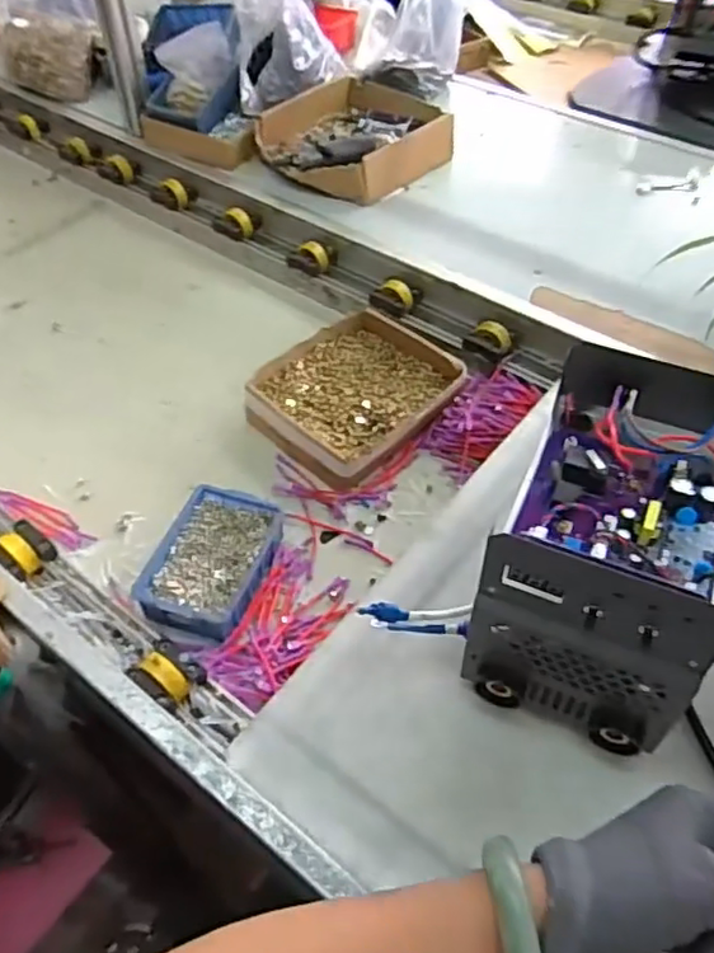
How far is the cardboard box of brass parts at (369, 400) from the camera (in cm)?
89.3
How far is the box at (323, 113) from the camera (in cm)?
114.3
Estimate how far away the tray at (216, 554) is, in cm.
73.5
